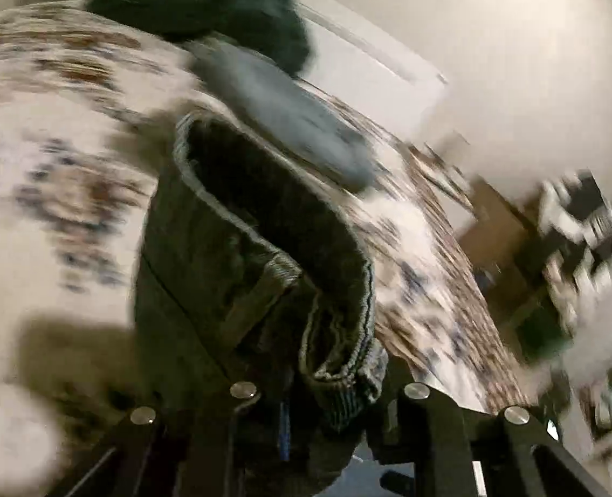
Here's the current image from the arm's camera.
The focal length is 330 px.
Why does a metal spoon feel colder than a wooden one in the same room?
Metal conducts heat away from your hand faster than wood does.

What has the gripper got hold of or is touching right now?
A dark denim garment

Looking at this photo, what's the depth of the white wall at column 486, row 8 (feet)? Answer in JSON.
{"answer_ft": 4.5}

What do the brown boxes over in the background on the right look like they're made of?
They look like they're made of cardboard.

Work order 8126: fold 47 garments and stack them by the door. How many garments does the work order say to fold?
47 garments

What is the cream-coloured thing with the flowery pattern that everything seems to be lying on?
A patterned rug or cloth

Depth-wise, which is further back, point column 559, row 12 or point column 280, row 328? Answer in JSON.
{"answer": "point column 559, row 12"}

